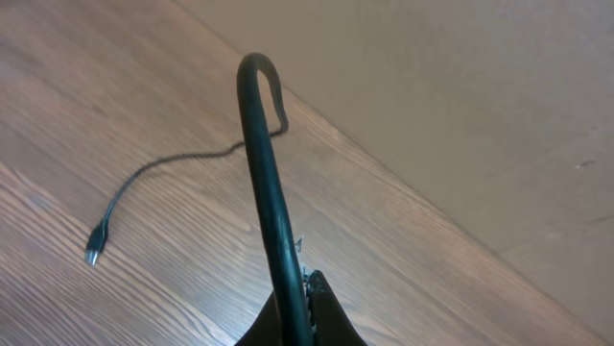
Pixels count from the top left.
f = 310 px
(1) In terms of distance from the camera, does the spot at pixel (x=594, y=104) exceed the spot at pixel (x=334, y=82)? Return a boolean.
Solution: false
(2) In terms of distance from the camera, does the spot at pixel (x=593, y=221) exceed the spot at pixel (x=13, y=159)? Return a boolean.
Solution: true
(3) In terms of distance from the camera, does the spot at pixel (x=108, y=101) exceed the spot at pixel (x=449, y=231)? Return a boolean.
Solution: false
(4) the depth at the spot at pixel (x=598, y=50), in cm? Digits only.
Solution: 34
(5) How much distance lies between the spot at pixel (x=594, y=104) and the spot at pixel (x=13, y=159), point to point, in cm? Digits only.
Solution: 69
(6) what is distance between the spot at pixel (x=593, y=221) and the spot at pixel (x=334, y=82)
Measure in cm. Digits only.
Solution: 45
